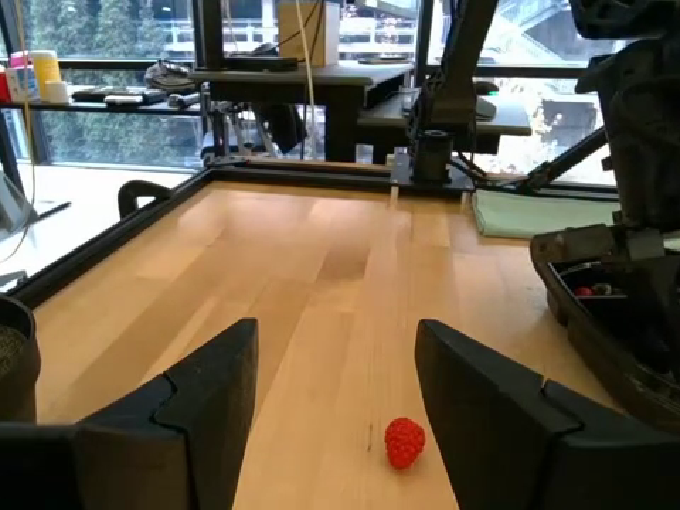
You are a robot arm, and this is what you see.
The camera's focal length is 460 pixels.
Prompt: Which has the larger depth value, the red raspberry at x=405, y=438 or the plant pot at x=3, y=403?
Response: the red raspberry

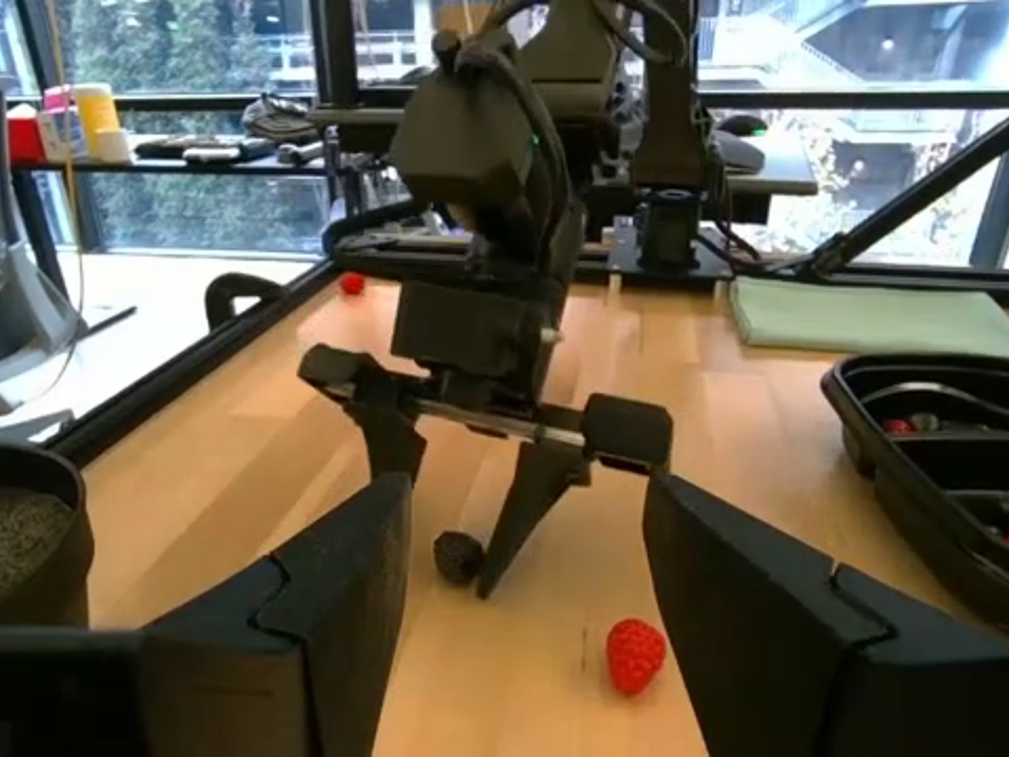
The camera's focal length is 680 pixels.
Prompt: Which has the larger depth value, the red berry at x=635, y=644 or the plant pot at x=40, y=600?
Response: the red berry

